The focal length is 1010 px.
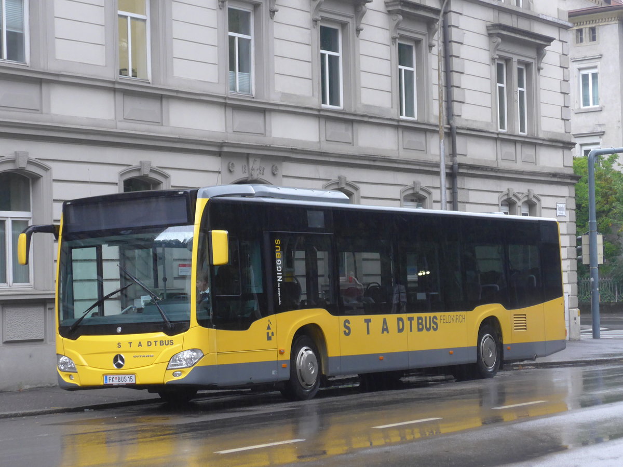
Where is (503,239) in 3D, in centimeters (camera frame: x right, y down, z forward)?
(352, 11, 1845)

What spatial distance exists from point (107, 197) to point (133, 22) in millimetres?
7071

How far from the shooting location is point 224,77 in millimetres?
20328

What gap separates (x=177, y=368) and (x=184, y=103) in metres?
8.38

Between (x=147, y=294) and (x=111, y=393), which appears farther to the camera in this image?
(x=111, y=393)

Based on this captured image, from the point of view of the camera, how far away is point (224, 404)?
14062 millimetres

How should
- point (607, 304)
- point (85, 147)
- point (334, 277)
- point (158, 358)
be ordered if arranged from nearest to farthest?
point (158, 358)
point (334, 277)
point (85, 147)
point (607, 304)

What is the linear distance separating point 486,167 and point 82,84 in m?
12.6

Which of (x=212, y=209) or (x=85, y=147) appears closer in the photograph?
(x=212, y=209)

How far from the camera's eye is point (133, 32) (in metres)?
19.1

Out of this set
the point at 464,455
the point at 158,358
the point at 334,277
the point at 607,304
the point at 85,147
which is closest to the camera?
the point at 464,455

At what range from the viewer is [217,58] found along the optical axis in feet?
66.4

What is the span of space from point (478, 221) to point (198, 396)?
594 cm

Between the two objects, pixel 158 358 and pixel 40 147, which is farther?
pixel 40 147

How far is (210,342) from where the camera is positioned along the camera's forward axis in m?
12.5

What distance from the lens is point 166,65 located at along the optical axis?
19.2 meters

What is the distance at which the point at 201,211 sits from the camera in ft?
41.2

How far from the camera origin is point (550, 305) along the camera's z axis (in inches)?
769

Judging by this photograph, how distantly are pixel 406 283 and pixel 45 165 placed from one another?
21.1 ft

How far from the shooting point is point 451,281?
17094 millimetres

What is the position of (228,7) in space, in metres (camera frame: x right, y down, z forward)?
(-1.71, -4.65, 20.69)

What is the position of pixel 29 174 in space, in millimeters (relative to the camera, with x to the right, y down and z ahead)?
(-4756, -995, 16984)

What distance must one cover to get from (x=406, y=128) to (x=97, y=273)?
13423 millimetres
